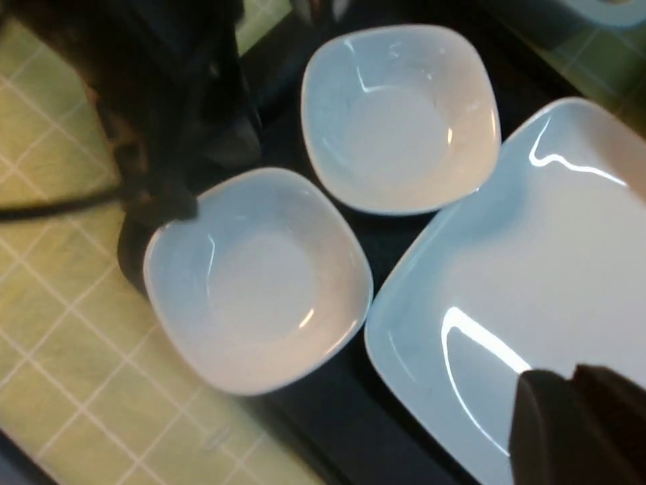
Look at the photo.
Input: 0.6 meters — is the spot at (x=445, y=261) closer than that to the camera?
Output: Yes
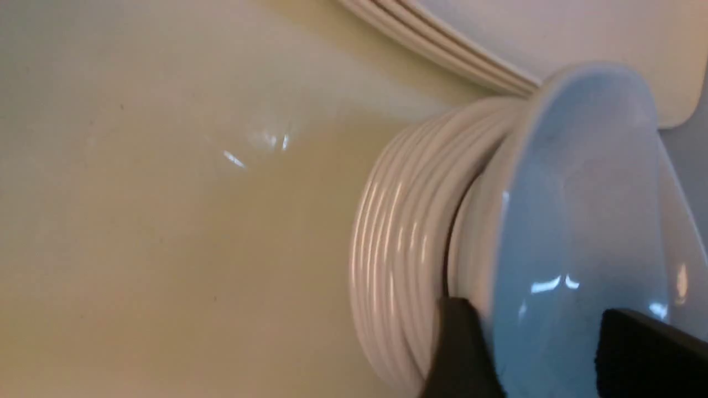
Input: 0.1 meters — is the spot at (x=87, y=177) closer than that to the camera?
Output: No
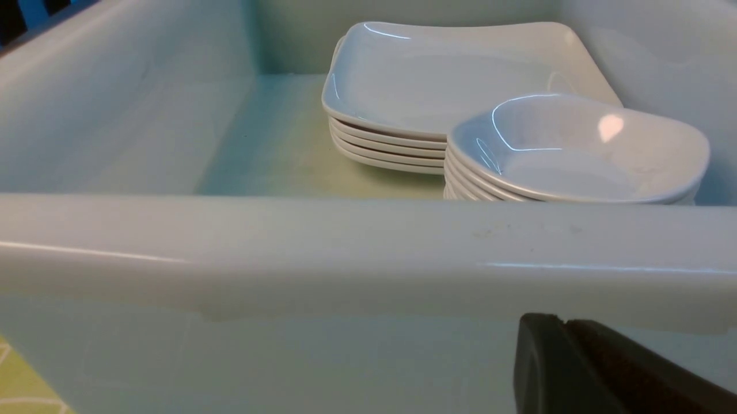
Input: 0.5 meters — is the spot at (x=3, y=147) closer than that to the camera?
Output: Yes
